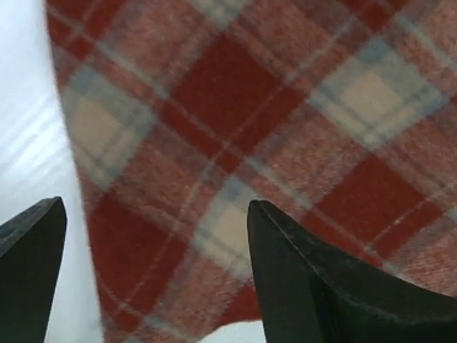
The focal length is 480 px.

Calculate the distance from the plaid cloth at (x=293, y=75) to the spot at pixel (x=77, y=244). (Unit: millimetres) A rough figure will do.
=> The plaid cloth at (x=293, y=75) and the spot at pixel (x=77, y=244) sit about 137 millimetres from each other.
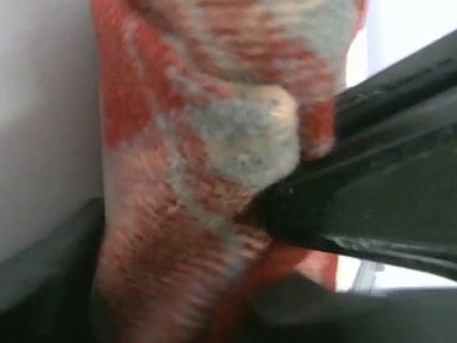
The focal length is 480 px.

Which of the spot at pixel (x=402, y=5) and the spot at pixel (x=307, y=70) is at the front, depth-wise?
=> In the comparison between the spot at pixel (x=402, y=5) and the spot at pixel (x=307, y=70), the closer to the camera is the spot at pixel (x=307, y=70).
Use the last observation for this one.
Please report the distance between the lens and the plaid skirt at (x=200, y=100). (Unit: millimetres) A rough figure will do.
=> The estimated depth of the plaid skirt at (x=200, y=100) from the camera is 76 millimetres.
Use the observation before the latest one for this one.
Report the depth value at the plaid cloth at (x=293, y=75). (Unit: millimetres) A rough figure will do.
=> The plaid cloth at (x=293, y=75) is at a depth of 228 millimetres.
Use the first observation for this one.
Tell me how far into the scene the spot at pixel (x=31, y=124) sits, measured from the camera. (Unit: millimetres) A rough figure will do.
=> The camera is separated from the spot at pixel (x=31, y=124) by 225 millimetres.
